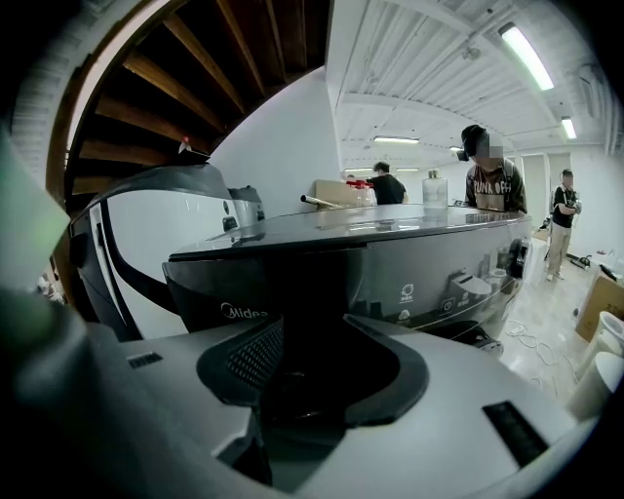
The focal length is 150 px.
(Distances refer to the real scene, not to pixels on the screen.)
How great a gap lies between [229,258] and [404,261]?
12.5 centimetres

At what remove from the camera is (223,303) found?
101 mm

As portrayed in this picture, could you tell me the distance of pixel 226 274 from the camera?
98mm

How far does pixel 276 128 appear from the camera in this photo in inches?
49.18

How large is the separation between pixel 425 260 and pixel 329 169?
1567 millimetres

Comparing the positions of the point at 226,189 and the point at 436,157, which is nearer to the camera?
the point at 226,189

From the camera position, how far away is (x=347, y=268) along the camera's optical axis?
3.68 inches

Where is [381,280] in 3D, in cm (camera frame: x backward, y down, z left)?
(-9.7, 2.6, -4.9)

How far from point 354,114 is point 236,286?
3420mm

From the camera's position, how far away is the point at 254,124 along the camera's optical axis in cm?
120.5

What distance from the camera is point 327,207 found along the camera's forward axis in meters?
0.888

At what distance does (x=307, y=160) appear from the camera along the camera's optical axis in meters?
1.390

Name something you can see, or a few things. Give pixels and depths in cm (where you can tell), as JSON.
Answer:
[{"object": "control panel", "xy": [458, 287]}, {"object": "brand logo", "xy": [245, 312], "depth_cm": 10.0}]

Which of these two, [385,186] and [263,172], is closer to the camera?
[263,172]

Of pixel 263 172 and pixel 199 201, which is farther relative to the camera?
pixel 263 172

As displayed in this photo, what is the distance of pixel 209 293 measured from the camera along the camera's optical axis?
101 mm

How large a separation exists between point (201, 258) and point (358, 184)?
3.110 feet

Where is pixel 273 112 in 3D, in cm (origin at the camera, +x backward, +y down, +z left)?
(-118.9, -135.6, 39.9)
